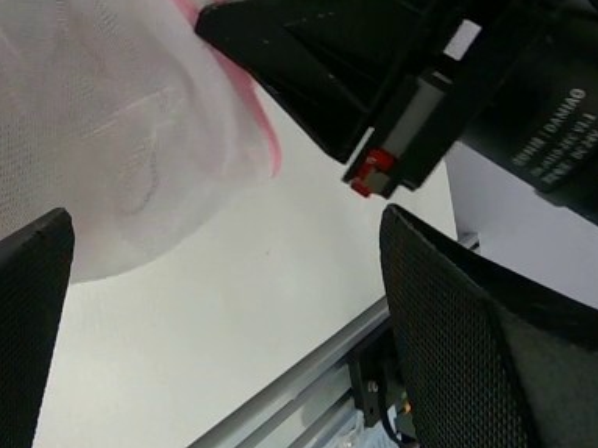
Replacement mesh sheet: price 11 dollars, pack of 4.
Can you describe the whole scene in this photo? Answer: A close-up view looks down on a pale flat surface, with a whitish mesh-like material with a pinkish edge at the upper left. Dark textured gripper fingers come in from the left and lower right, and a black device with printed lettering reaches in from the upper right. A metallic rail and some dark parts can be seen near the bottom.
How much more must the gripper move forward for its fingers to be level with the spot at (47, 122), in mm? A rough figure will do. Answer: about 86mm
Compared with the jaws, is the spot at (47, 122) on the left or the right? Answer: left
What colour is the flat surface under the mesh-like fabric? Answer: White
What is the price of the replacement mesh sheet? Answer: The replacement mesh sheet costs 11 dollars.
